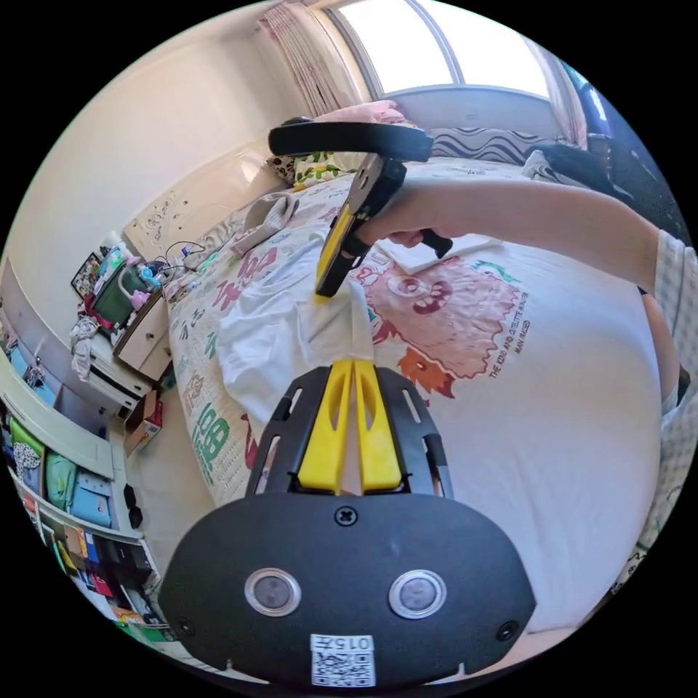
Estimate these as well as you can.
camera distance: pixel (349, 294) less than pixel (414, 467)? Reply YES or NO.
NO
camera distance: pixel (432, 391) less than pixel (514, 276)? Reply YES or NO.
YES
camera distance: pixel (389, 297) less than pixel (518, 381)? Reply YES or NO.
NO
Work out how far pixel (470, 416) is from the camera's viewpoint. Use cm.
around 15.7 cm
